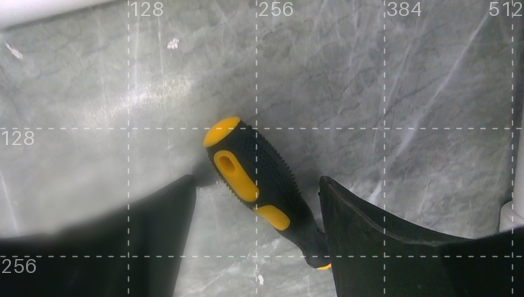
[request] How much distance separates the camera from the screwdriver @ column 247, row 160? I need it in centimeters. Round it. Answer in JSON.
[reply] {"answer_cm": 12}
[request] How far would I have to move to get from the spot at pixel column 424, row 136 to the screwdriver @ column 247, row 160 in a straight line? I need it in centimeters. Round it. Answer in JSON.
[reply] {"answer_cm": 10}
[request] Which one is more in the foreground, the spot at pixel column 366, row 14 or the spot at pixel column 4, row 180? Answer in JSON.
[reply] {"answer": "spot at pixel column 366, row 14"}
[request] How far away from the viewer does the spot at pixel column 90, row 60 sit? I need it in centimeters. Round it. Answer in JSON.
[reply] {"answer_cm": 13}
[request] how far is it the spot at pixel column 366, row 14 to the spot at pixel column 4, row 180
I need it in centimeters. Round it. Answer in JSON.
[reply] {"answer_cm": 22}
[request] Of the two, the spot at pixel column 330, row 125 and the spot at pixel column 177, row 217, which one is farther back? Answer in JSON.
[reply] {"answer": "spot at pixel column 330, row 125"}
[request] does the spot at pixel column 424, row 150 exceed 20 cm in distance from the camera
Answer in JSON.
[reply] {"answer": false}
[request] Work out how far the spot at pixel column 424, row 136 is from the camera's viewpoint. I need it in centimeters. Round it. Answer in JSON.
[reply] {"answer_cm": 14}
